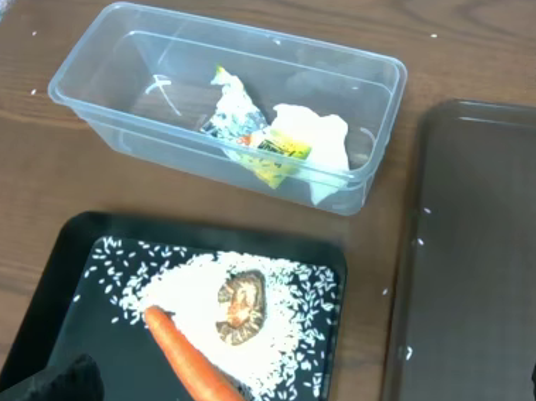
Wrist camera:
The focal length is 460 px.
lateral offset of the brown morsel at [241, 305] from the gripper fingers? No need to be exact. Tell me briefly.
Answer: From here, 7 centimeters to the left.
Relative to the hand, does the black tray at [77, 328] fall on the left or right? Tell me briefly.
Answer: Should be left.
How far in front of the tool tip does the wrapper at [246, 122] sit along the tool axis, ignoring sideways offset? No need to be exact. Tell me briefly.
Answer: Still 41 centimeters.
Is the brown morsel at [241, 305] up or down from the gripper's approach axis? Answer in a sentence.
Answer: You'd move down.
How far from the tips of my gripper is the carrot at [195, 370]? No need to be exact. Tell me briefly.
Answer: 31 centimeters, roughly.
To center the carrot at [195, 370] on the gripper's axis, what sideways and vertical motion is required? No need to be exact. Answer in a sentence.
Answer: The in-plane displacement from the gripper axis to the carrot at [195, 370] amounts to 10 centimeters to the left and 21 centimeters down.
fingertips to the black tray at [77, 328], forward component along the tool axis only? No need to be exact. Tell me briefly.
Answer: Approximately 26 centimeters.
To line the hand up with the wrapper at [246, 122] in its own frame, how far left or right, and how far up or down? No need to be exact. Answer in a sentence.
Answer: To line the gripper up with the wrapper at [246, 122] in its own frame, it should move 8 centimeters to the left and 5 centimeters down.
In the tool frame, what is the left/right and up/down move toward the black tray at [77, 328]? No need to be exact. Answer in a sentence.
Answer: Move 22 centimeters to the left and 21 centimeters down.
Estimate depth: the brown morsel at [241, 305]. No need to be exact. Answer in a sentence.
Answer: It's about 40 centimeters away.
